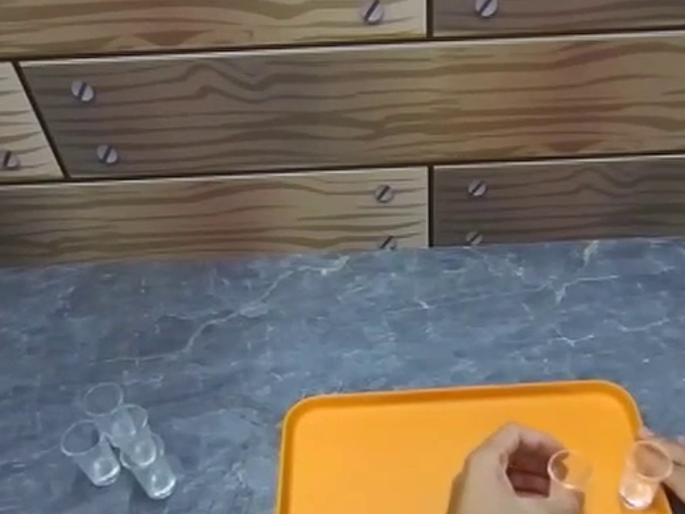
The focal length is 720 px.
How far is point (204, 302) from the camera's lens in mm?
750

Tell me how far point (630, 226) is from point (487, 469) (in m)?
0.39

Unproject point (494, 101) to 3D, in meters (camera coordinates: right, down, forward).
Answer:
(0.139, -0.141, 0.659)

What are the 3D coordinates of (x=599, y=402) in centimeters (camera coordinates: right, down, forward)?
(22.2, 12.5, 59.5)

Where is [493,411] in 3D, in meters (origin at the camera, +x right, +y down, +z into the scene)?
(0.131, 0.134, 0.603)

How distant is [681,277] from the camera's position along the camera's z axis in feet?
2.33

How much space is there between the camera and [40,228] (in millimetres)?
776

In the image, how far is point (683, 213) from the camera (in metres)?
0.73

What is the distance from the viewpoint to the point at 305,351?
26.97 inches

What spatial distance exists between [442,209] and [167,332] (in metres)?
0.30

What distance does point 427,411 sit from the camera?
0.61 m

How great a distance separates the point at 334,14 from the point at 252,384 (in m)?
0.33

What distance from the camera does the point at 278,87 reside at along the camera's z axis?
2.174 feet

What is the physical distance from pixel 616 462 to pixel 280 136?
419 mm

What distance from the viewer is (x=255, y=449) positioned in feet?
2.00

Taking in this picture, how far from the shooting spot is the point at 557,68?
635 millimetres
